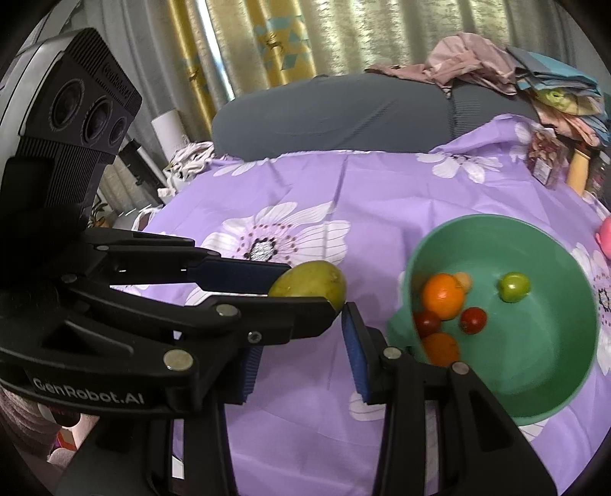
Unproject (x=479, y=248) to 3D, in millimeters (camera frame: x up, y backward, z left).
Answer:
(1, -205, -187)

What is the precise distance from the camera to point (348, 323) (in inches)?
4.07

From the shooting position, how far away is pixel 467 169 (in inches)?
14.20

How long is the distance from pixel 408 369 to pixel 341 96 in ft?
2.110

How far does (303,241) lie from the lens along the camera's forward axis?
302 millimetres

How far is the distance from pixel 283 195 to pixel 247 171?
0.209m

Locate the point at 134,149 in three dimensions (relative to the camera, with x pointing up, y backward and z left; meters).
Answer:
(0.594, -1.016, 1.017)

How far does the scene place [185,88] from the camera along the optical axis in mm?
924

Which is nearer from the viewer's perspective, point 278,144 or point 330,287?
point 330,287

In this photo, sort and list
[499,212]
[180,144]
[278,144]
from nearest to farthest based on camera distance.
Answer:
[499,212] → [278,144] → [180,144]

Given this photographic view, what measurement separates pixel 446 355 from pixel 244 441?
6.83 inches

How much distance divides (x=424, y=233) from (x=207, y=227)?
13.89 inches

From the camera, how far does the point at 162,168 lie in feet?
4.326

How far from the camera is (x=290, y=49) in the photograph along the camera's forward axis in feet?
2.420

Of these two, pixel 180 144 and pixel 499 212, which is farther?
pixel 180 144

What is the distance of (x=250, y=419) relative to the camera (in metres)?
0.158

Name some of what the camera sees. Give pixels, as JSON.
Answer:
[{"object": "green apple", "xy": [514, 286]}]

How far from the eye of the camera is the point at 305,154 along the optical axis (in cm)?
58.3
